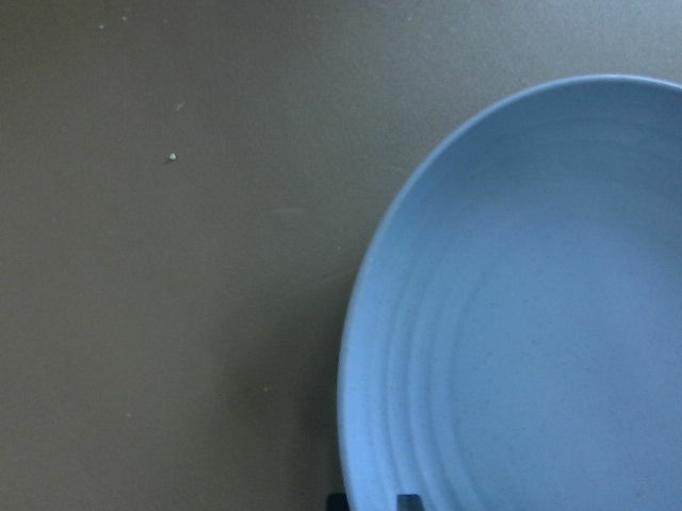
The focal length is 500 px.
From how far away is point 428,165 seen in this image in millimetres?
169

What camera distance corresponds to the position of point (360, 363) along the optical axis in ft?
0.54

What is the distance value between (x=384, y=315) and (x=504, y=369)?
5.1cm

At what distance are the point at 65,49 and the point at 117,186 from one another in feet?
0.17

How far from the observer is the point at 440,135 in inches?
7.82

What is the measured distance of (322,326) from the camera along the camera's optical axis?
17.6 cm

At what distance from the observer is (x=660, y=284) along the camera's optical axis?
19.4cm

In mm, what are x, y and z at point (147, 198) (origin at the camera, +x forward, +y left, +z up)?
(171, 67, 21)

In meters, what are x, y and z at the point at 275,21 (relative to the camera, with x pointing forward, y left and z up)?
(0.191, 0.025, 0.091)

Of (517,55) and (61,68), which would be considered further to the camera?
(517,55)

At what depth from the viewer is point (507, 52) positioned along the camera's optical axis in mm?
211

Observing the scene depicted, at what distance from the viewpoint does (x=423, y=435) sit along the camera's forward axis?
0.17 meters

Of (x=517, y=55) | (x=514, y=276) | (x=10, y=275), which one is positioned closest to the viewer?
(x=10, y=275)

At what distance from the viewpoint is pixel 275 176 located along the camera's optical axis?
18.1cm

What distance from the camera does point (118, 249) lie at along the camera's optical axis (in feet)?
0.55

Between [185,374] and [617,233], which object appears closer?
[185,374]

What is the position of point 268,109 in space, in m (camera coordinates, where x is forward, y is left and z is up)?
(0.185, 0.027, 0.056)

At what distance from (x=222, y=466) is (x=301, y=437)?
1.07 inches

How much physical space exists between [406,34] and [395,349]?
0.13 metres

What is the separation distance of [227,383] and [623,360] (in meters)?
0.15

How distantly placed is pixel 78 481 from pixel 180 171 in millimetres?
105

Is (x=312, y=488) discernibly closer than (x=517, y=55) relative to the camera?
Yes

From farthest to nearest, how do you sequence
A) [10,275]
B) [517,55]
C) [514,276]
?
[517,55] → [514,276] → [10,275]
